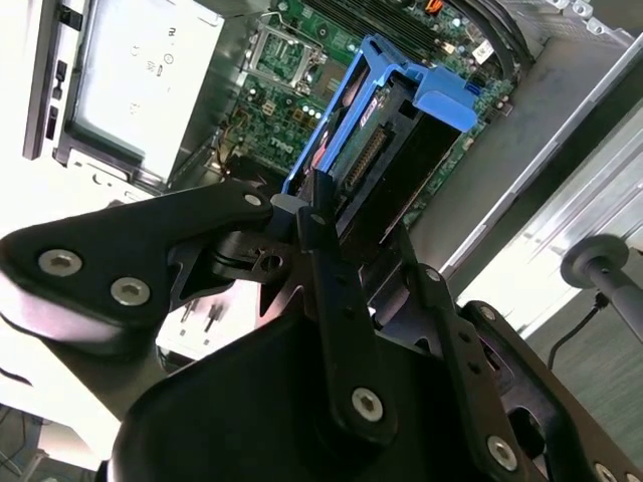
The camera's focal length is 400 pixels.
Q: Can you see whether the spot at pixel (161, 199) or the spot at pixel (432, 121) is farther from the camera? Tell me briefly.
A: Looks like the spot at pixel (432, 121).
Q: Where along the depth axis is the disk at (402, 95), counting from the camera? Tell me briefly.
A: Somewhere near 12.5 centimetres.
Q: Calculate the distance from the spot at pixel (432, 121) to the disk at (402, 95). Answer in a sentence.
A: I get 1.3 centimetres.
